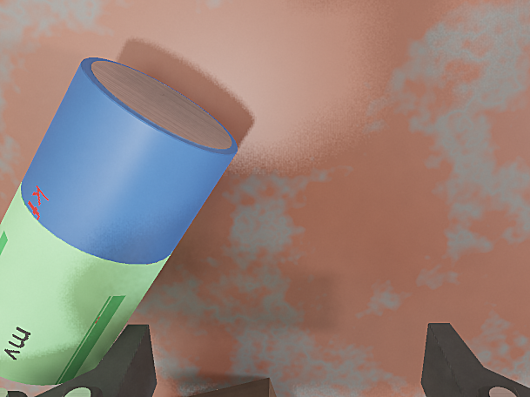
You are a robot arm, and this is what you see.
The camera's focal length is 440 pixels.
Give me the in-plane correction for aiming the gripper at the surface at <174, 383>. Answer in a sentence. Answer: Go 3.3 centimeters left and 2.4 centimeters down.
Give me the in-plane correction for aiming the gripper at the battery. Answer in a sentence. Answer: Go 3.3 centimeters left and 4.2 centimeters up.
Give me the in-plane correction for aiming the gripper at the surface at <276, 186>. Answer in a sentence. Answer: Go 0.3 centimeters left and 3.6 centimeters up.
